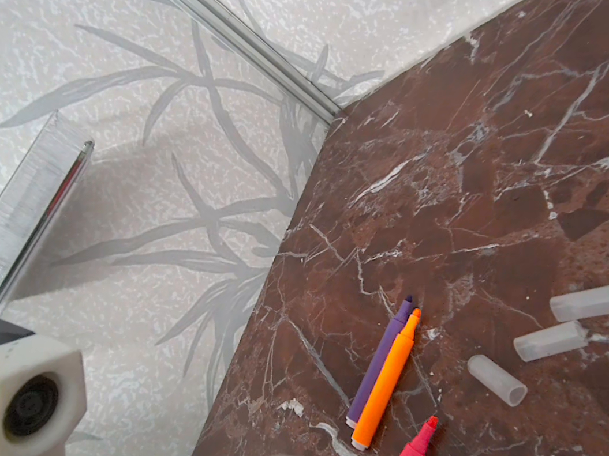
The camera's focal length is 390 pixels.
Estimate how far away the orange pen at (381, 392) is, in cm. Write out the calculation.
Physical size ~ 12.4 cm
Edges: (357, 449), (417, 309)
Size in pixels = sqrt((417 - 357)**2 + (449 - 309)**2) = 152 px
Distance = focal length * physical size / size in pixels = 390 * 12.4 / 152 = 31.8 cm
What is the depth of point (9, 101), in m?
0.563
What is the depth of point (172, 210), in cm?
66.6
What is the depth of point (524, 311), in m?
0.274
